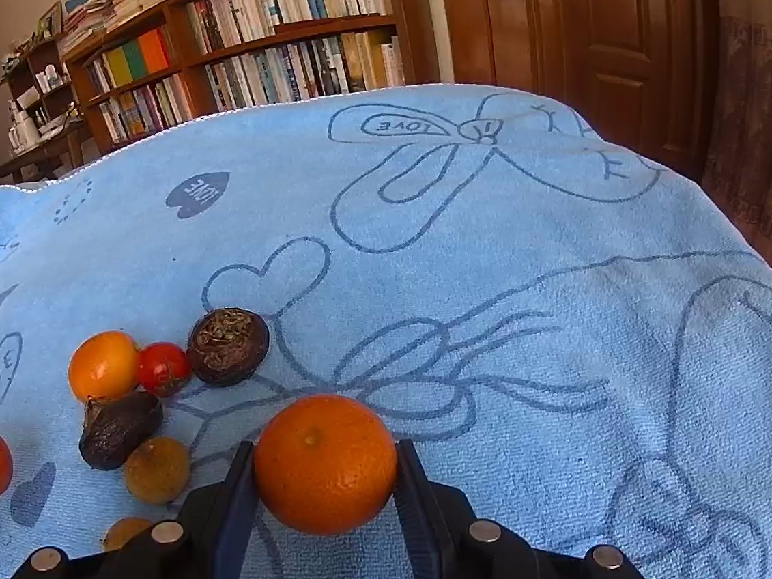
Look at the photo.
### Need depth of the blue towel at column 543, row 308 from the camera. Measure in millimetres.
Approximately 180 mm.

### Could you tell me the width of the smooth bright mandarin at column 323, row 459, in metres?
Something like 0.037 m.

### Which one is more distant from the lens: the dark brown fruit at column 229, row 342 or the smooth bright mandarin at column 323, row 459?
The dark brown fruit, it's more distant.

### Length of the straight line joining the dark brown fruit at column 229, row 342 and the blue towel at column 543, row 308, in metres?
0.147 m or so.

